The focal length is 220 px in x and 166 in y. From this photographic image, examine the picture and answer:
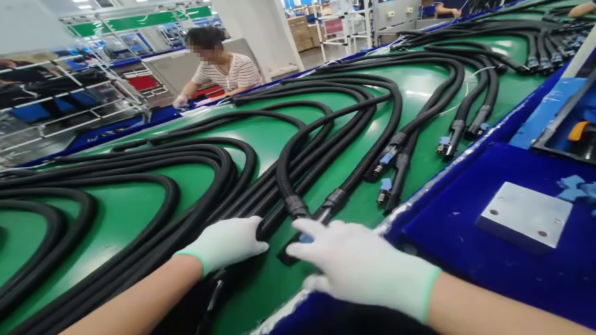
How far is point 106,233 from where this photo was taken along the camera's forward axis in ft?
2.31

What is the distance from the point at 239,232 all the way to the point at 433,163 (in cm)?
50.7

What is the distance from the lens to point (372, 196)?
20.03 inches

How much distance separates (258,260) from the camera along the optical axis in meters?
0.47

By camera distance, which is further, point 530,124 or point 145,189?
point 145,189

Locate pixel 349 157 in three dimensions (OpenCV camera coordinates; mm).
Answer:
(162, -41, 655)

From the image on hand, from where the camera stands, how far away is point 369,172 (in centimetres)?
54.3

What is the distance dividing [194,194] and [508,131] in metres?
0.98

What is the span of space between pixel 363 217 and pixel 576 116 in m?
0.71

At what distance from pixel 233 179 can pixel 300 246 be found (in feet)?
1.34

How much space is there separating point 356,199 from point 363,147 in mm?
271

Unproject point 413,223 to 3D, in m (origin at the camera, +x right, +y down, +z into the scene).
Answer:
(0.210, 0.134, 0.389)

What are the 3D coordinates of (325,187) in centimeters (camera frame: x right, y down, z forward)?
(7.3, 6.4, 56.9)

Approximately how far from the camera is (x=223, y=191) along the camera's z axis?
637 millimetres

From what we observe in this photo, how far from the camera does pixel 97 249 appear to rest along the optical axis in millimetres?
656

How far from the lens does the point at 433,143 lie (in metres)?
0.61

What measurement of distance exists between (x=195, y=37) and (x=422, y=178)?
161.7cm

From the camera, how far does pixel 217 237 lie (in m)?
0.40

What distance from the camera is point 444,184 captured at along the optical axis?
1.438 feet
